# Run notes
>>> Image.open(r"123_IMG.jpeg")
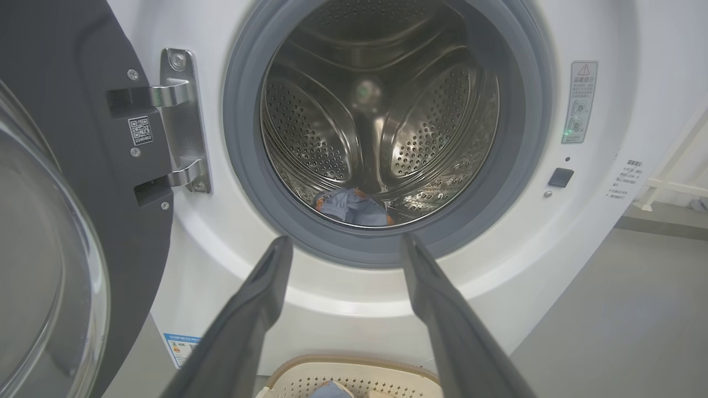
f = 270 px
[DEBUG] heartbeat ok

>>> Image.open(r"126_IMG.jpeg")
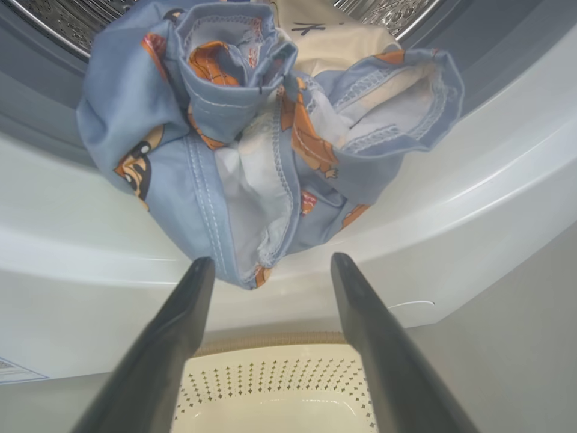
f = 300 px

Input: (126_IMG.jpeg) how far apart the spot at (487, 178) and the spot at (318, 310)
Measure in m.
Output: The vector from the spot at (487, 178) to the spot at (318, 310) has a length of 0.167 meters.
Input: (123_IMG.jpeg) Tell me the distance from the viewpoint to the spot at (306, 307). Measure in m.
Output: The camera depth at the spot at (306, 307) is 0.345 meters.
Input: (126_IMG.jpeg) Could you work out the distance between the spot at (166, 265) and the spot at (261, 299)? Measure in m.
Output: Measured in 3D, the distance from the spot at (166, 265) to the spot at (261, 299) is 0.083 meters.
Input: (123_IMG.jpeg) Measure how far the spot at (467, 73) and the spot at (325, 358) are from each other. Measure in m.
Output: The 3D distance between the spot at (467, 73) and the spot at (325, 358) comes to 0.550 meters.
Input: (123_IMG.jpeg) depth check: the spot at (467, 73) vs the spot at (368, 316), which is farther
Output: Measured from the camera, the farther of the spot at (467, 73) and the spot at (368, 316) is the spot at (467, 73).
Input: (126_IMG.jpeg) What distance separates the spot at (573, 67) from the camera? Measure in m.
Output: In camera coordinates, the spot at (573, 67) has a depth of 0.139 meters.
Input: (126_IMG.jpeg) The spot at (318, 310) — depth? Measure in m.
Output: The distance between the lens and the spot at (318, 310) is 0.265 meters.
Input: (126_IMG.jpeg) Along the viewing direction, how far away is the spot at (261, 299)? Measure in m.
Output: Along the camera's viewing axis, the spot at (261, 299) is 0.235 meters out.
